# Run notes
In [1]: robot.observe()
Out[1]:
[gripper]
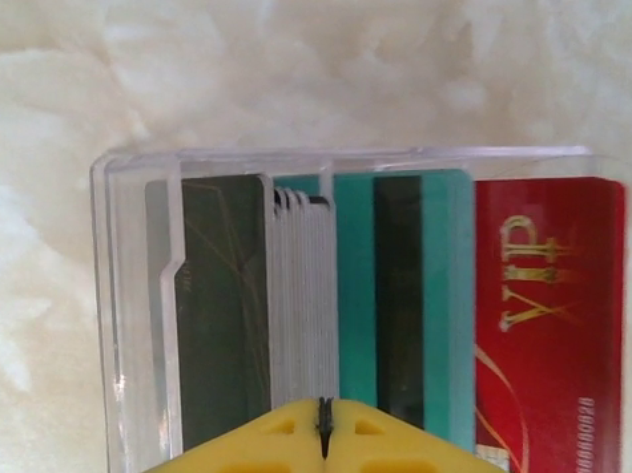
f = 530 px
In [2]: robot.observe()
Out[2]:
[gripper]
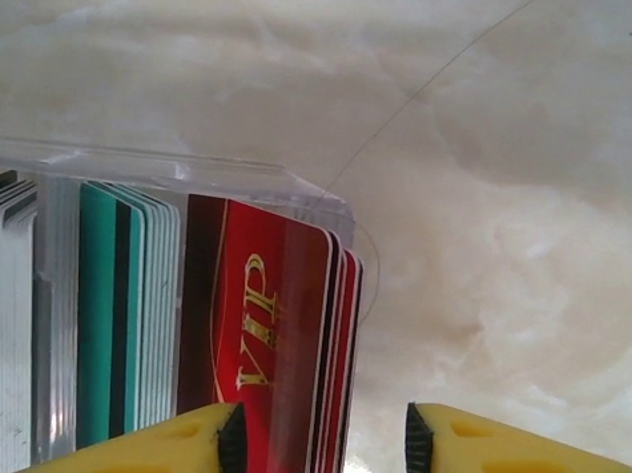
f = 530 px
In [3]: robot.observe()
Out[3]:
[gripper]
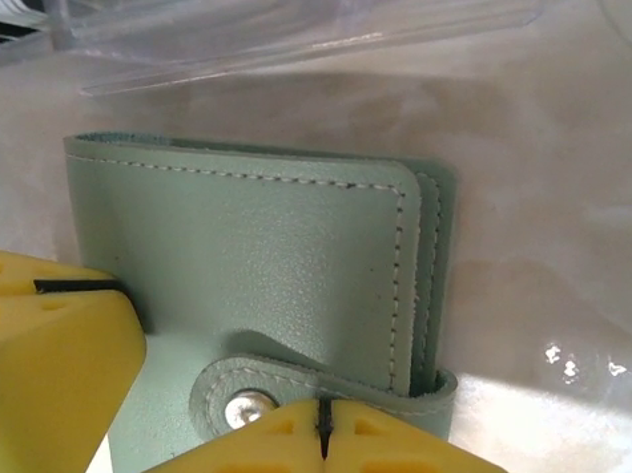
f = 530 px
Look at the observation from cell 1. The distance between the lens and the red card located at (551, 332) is 128 mm.
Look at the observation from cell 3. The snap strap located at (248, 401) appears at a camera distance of 96 mm.
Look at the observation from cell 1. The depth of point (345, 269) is 128 mm.
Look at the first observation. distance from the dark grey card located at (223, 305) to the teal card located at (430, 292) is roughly 47 mm
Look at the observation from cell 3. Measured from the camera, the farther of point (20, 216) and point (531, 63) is point (20, 216).
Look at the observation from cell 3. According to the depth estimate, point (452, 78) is 87 mm from the camera.
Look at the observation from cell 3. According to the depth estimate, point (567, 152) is 84 mm from the camera.
